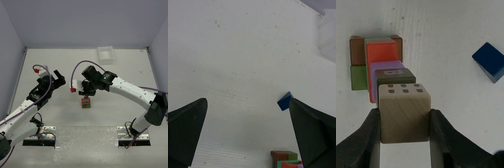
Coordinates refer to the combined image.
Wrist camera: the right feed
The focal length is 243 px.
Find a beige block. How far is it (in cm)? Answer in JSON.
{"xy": [404, 115], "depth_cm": 14.1}
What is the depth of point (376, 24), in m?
0.295
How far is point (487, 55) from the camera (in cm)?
32.3
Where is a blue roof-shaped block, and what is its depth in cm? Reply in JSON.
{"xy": [491, 61], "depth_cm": 31.9}
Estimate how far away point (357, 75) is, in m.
0.277
